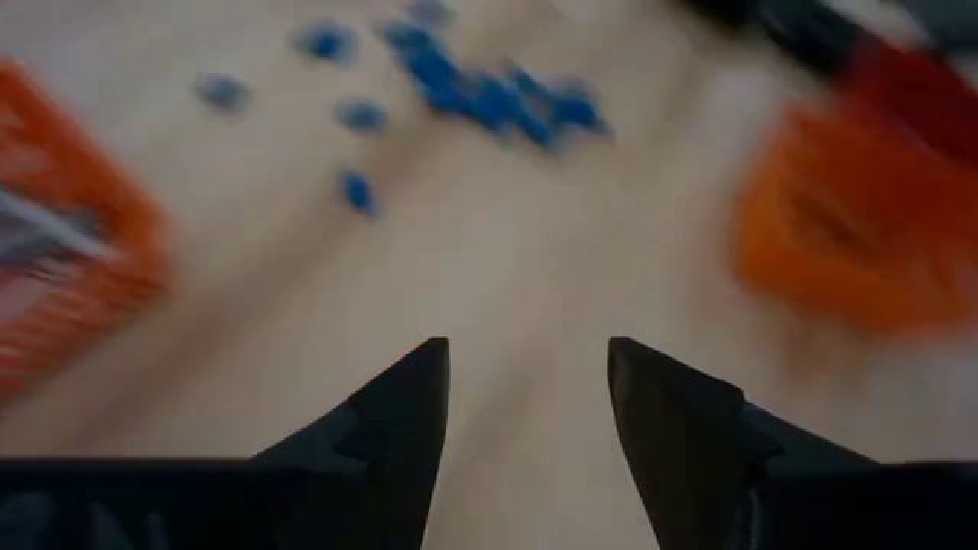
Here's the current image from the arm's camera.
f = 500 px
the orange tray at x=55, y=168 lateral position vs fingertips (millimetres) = left by 218
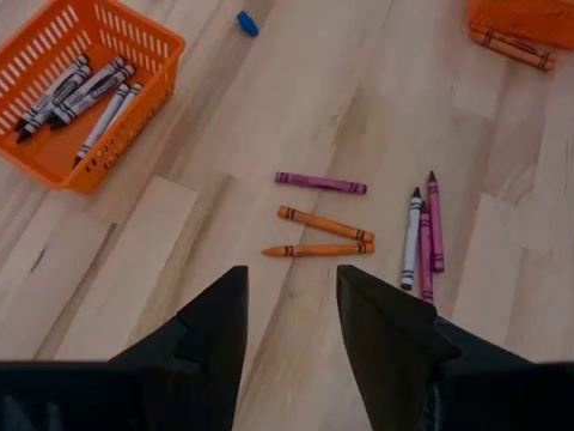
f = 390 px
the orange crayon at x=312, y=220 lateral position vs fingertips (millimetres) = right by 30
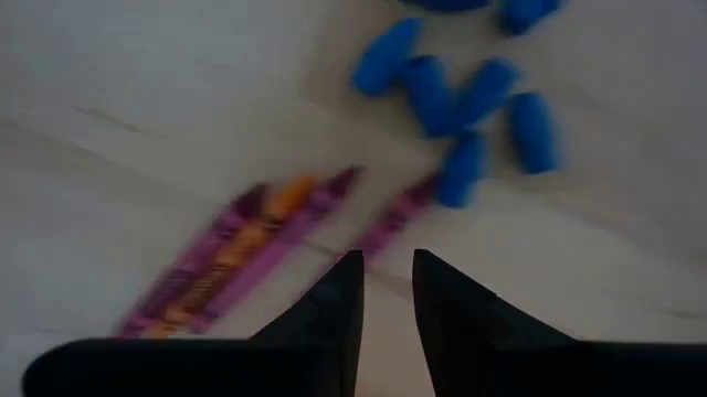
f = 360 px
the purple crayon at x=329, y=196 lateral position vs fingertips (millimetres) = left by 20
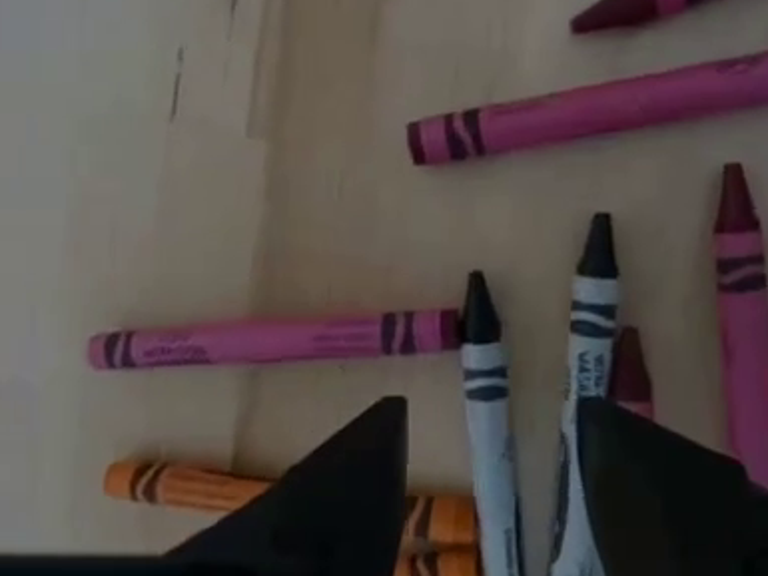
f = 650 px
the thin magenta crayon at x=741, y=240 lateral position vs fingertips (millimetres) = right by 42
